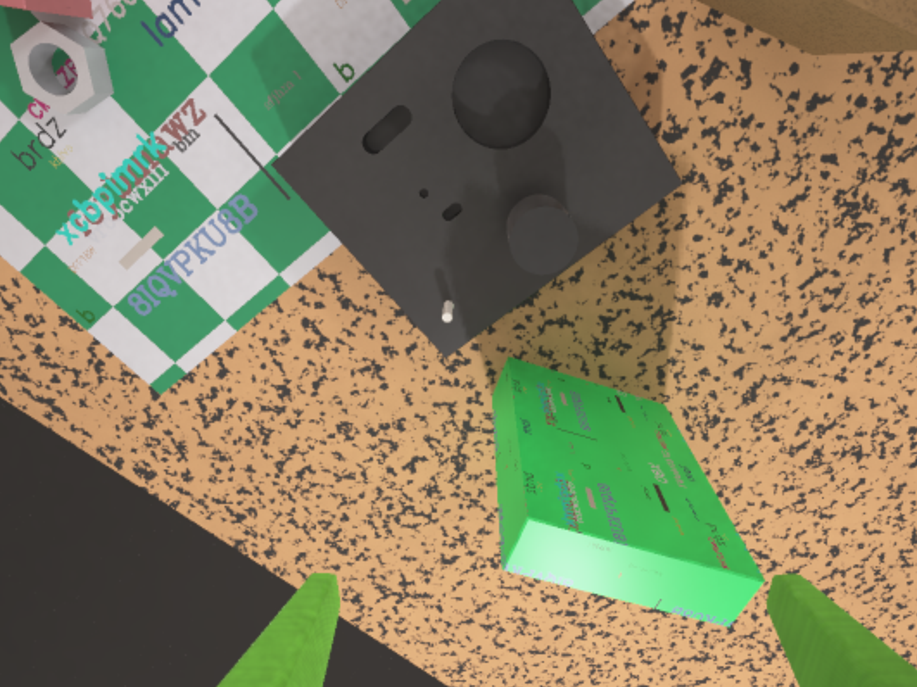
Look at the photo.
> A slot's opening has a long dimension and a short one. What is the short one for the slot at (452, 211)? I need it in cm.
0.5
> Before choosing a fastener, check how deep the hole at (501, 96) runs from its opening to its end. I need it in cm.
1.2
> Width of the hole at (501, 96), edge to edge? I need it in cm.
4.1
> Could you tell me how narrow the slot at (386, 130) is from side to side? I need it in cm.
0.9
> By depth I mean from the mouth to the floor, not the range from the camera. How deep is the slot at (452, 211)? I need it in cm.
0.7
